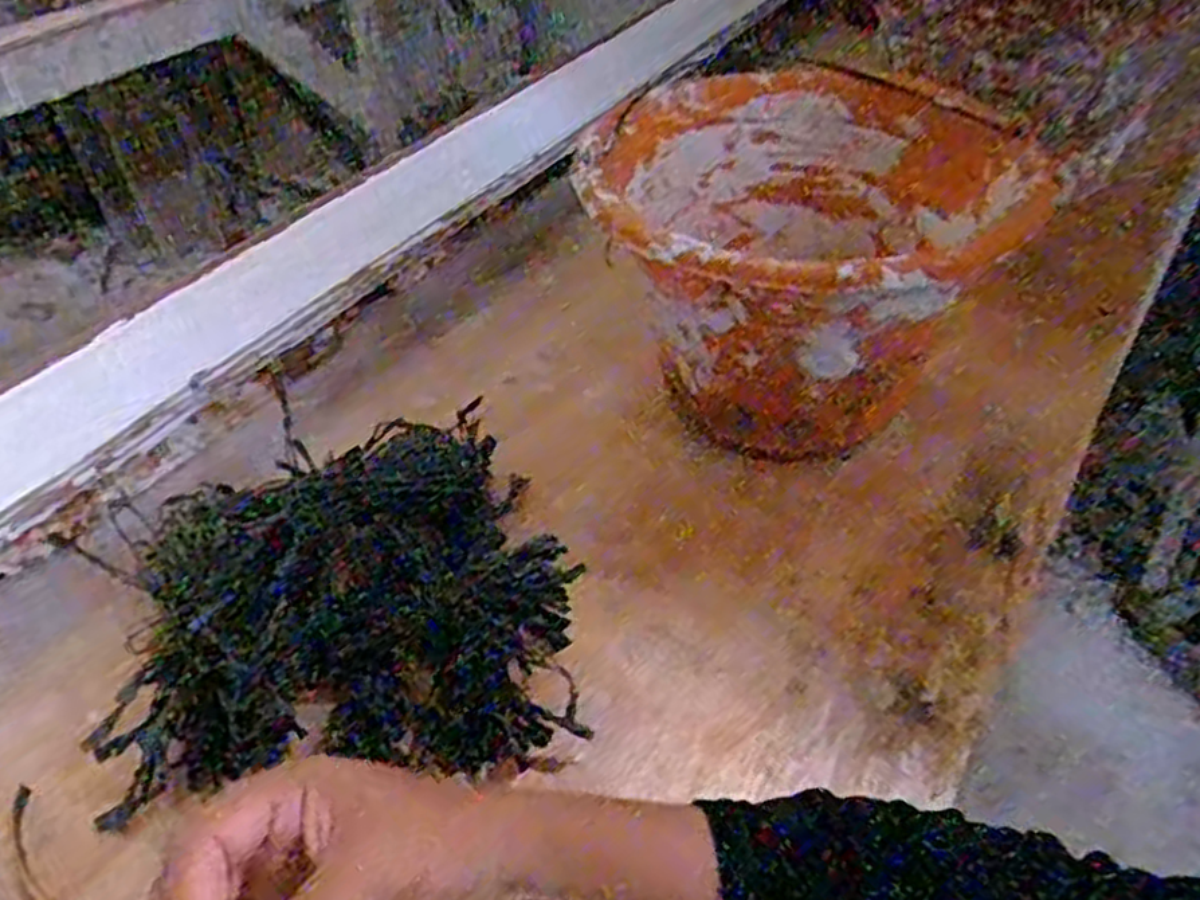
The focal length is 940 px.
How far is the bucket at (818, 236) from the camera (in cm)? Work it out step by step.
Edges: (571, 184), (1061, 187)
Actual span ≈ 29.9 cm
Span in the image = √((1061 − 571)² + (187 − 184)²) = 490 px
Depth = focal length × actual span / span in the image = 940 × 29.9 / 490 = 57.4 cm
